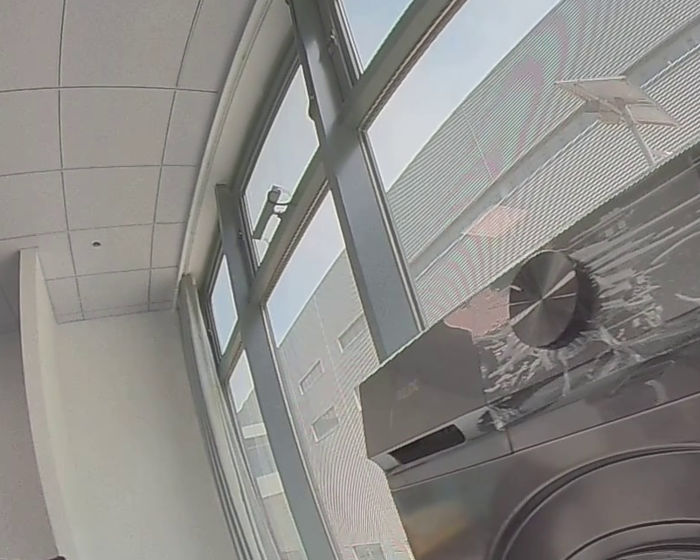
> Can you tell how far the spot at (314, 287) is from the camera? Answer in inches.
94.3 inches
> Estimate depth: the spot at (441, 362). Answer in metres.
0.364 metres
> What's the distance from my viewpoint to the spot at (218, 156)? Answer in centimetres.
319.7 centimetres
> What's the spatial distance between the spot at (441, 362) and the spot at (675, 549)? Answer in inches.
9.0 inches
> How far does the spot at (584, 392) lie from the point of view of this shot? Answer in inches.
9.3 inches
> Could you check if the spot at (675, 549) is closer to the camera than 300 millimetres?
Yes
